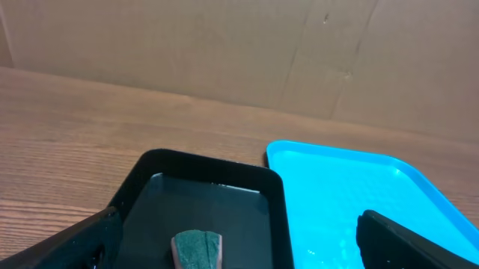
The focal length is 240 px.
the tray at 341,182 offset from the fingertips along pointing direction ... 26.2 cm.
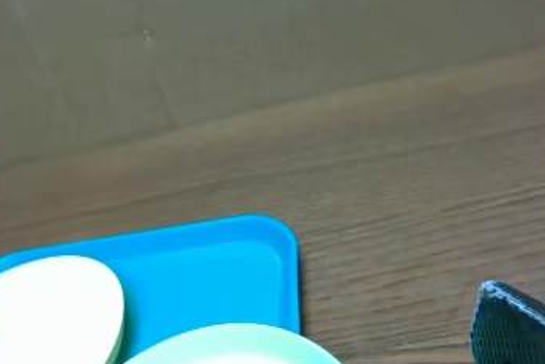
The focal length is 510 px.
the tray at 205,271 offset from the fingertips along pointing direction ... 23.5 cm.
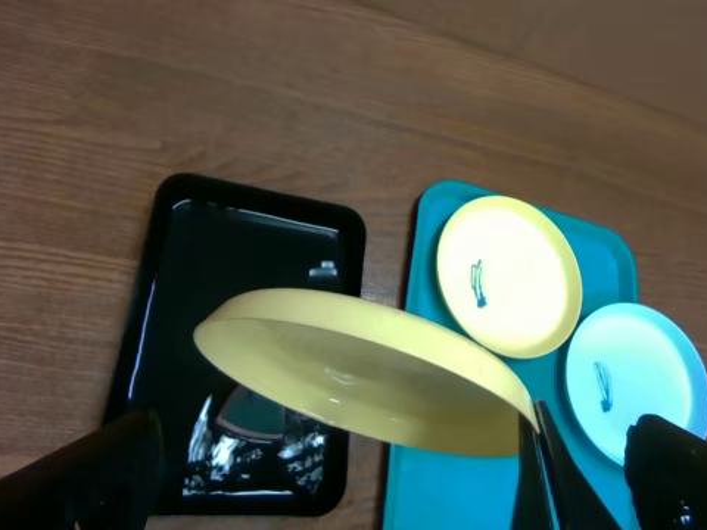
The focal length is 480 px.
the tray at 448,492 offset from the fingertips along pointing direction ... 24.1 cm.
